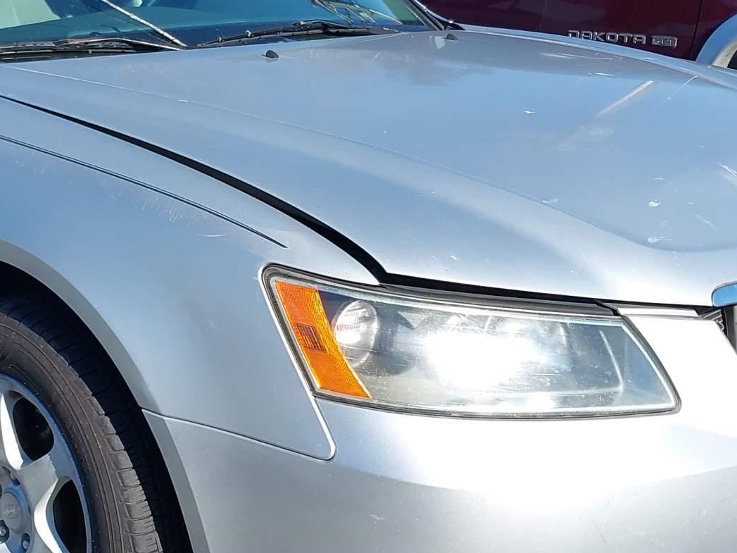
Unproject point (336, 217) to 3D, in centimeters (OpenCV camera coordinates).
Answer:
(-5, -9, 234)

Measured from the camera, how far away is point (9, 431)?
2705 mm

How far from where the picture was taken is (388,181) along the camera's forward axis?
2429 mm

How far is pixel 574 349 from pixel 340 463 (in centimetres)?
40

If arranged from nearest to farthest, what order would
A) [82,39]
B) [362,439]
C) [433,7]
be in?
[362,439]
[82,39]
[433,7]

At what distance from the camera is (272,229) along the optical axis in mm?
2325

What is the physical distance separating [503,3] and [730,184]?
3.04 meters

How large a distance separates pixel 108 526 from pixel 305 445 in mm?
439

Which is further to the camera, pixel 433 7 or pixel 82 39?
pixel 433 7

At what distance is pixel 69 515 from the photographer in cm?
275

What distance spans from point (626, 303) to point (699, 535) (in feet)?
1.23

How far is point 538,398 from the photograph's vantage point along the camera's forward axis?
2.31m

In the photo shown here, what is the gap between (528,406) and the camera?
2295mm

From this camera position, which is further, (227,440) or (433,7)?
(433,7)

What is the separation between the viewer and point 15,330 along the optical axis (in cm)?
257

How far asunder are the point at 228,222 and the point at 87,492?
1.78 ft

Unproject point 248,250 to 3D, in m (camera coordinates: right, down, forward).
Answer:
(-0.19, -0.04, 2.31)

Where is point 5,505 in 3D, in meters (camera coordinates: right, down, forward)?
(-0.68, 0.43, 2.75)

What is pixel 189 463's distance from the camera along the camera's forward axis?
2.35 metres

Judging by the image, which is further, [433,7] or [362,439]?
[433,7]

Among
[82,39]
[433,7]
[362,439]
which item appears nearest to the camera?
[362,439]

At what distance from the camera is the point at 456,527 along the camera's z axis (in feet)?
7.36

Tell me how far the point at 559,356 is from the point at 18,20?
147 cm
